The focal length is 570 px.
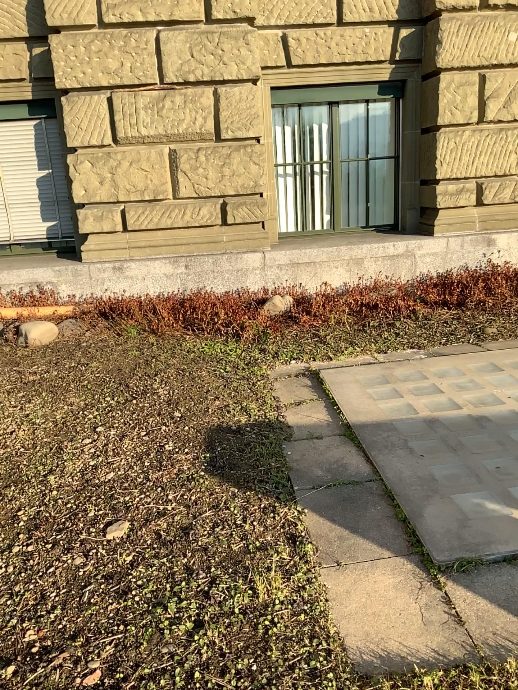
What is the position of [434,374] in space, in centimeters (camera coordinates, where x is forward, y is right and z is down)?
(371, 114, 24)

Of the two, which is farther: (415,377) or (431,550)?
(415,377)

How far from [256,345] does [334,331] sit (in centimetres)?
71

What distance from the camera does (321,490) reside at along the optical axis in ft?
8.32

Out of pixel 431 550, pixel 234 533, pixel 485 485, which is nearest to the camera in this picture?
pixel 431 550

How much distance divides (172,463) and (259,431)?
21.9 inches

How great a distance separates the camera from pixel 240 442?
3031 millimetres

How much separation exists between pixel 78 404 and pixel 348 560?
83.6 inches

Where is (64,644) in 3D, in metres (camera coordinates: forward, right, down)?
(1.74, -0.59, 0.93)

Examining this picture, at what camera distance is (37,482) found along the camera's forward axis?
269cm

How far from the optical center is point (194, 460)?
284 cm

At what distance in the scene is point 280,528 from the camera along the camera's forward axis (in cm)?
228

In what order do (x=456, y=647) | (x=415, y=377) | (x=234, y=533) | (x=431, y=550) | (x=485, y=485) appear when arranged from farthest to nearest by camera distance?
(x=415, y=377), (x=485, y=485), (x=234, y=533), (x=431, y=550), (x=456, y=647)

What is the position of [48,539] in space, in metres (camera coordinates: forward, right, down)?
(2.25, -0.82, 0.79)

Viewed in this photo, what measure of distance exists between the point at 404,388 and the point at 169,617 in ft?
7.09

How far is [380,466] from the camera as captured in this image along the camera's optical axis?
2.67m

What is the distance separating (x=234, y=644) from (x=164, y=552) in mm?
520

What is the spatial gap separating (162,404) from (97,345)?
147 cm

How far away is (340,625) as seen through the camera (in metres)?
1.81

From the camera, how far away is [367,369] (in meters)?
3.94

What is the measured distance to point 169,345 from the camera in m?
4.68

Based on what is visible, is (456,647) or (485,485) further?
(485,485)

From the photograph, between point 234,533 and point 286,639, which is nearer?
point 286,639
